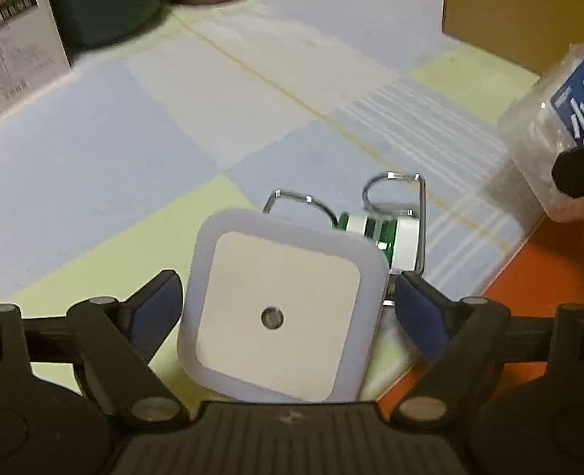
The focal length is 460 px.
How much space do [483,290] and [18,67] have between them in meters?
0.344

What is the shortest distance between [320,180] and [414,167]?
0.051 metres

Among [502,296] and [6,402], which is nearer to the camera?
[6,402]

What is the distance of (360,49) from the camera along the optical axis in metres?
0.316

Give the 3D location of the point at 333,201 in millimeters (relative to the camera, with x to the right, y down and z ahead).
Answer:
(21, -17, 226)

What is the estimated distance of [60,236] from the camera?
219mm

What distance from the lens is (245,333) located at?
0.134 metres

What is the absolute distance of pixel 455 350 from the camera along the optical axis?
8.1 cm

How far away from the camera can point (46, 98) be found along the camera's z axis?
0.305 meters

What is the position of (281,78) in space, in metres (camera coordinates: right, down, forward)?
(-0.007, -0.107, 0.297)

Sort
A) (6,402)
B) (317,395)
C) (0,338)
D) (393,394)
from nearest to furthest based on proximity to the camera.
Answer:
(6,402) → (0,338) → (317,395) → (393,394)

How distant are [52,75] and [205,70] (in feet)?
0.433

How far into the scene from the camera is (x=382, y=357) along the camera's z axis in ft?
0.567

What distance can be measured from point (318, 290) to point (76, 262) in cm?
13.7

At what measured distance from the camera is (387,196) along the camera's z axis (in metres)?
0.224

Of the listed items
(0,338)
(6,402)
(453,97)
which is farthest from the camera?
(453,97)

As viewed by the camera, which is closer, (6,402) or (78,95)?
(6,402)

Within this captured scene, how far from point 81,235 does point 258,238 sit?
0.129m

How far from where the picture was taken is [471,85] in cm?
28.1

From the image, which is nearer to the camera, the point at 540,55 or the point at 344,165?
the point at 344,165

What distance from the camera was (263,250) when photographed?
0.444ft

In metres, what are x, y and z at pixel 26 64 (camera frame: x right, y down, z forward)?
(-0.207, -0.126, 0.293)

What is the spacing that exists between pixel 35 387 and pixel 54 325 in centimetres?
3.2
